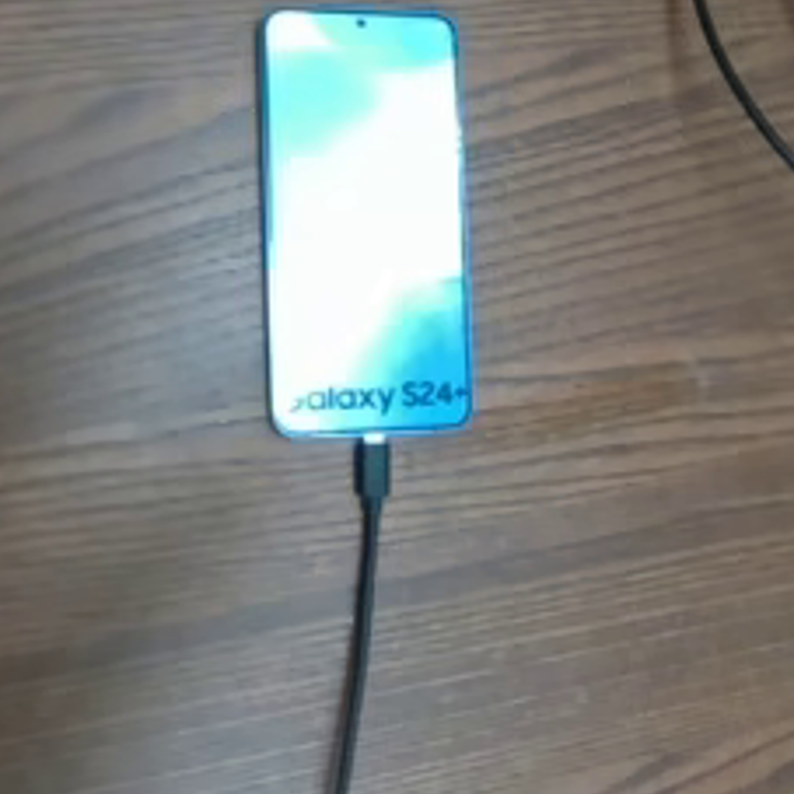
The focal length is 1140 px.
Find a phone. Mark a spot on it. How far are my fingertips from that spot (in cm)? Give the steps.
Where the fingertips would meet: pixel (392, 744), depth: about 9.5 cm
Phone: pixel (369, 264), depth: about 42.2 cm
Forward = object depth - fingertip depth = 42.2 - 9.5 = 32.7 cm
Right of the fingertips: about -1.2 cm
Down from the fingertips: about -6.2 cm
Straight-line distance = sqrt(forward^2 + right^2 + down^2) = sqrt(32.7^2 + (-1.2)^2 + (-6.2)^2) = 33.3 cm
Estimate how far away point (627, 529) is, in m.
0.452
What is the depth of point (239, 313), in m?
0.417
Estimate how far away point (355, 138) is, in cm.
42.3
